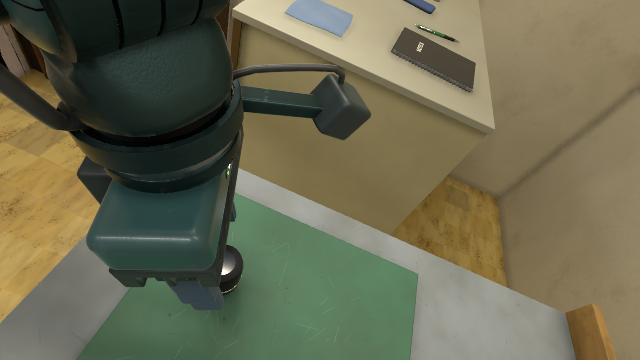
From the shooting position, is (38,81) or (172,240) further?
(38,81)

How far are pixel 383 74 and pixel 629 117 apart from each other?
1329mm

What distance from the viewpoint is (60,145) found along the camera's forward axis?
4.409 feet

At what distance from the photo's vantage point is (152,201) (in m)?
0.136

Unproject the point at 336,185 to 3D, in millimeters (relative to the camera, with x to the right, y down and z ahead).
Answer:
(50, 17, 972)

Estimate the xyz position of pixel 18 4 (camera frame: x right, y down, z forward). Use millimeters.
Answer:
(-67, -39, 71)

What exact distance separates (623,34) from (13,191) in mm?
2398

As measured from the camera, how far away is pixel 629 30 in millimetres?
1227

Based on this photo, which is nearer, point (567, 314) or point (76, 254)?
point (76, 254)

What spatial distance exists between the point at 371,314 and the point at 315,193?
27.42 inches

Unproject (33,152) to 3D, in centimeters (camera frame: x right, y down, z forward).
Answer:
(-116.2, -11.2, 129.1)

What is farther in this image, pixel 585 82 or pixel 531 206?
pixel 531 206

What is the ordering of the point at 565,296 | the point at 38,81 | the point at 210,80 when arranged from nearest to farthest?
the point at 210,80, the point at 565,296, the point at 38,81

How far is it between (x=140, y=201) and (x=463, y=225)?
6.086 feet

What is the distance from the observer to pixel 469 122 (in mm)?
687

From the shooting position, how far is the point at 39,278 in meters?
1.040

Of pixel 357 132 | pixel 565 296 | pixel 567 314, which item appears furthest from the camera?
pixel 565 296

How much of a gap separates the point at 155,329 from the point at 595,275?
149.2 cm

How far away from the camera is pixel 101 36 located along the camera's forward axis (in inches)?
3.26

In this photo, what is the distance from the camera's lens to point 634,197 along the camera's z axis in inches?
45.93

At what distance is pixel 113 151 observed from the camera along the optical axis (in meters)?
0.112

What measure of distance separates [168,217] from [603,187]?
1699 millimetres

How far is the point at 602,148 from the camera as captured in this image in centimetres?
139.4
